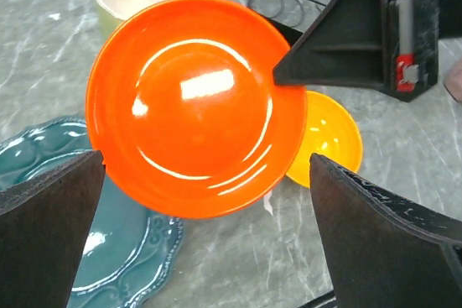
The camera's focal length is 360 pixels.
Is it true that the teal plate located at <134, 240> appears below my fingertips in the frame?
Yes.
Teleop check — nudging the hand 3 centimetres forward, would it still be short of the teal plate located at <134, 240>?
Yes.
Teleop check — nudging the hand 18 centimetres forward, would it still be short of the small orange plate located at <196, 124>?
No.
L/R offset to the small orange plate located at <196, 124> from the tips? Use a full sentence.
Relative to the jaws, the side-to-side position of the small orange plate located at <196, 124> is 1 centimetre left.
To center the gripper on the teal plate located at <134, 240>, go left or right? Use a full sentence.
Relative to the gripper, the teal plate located at <134, 240> is on the left.
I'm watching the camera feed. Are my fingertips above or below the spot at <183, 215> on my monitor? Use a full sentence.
The fingertips appear above the spot at <183, 215> in the shot.
